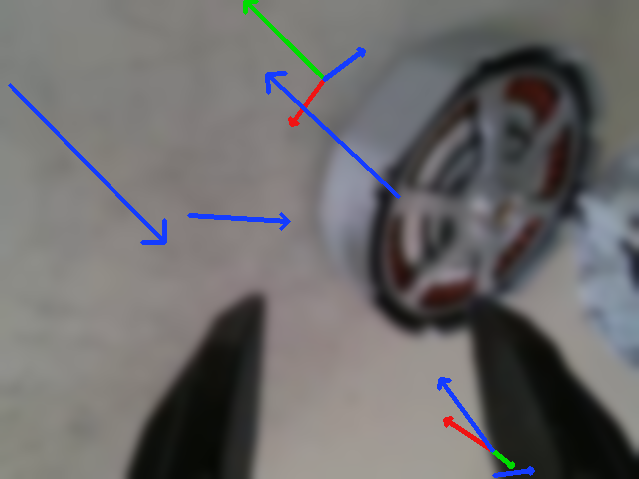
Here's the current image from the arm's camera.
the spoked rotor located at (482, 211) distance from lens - 160 millimeters
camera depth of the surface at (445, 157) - 145 millimeters
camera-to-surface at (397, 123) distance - 132 millimeters
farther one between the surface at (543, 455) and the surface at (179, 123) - The surface at (179, 123)
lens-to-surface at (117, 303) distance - 135 millimeters
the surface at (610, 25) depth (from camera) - 182 millimeters
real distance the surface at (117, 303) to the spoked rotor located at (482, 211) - 119 millimeters
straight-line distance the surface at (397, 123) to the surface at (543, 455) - 90 millimeters
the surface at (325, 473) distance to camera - 219 millimeters
